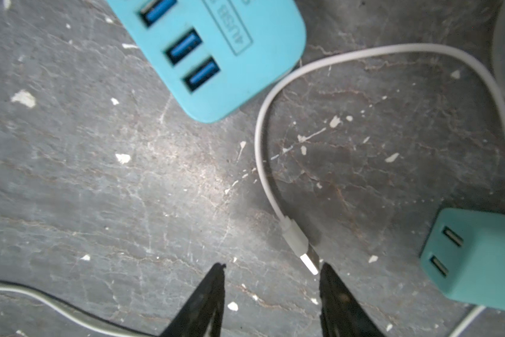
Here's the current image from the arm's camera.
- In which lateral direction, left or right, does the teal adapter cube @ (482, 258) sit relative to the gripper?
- Right.
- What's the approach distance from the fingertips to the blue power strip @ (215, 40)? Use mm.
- 12 millimeters.
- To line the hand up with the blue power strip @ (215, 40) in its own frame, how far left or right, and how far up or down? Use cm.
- Left: 2.0 centimeters, up: 9.1 centimeters.
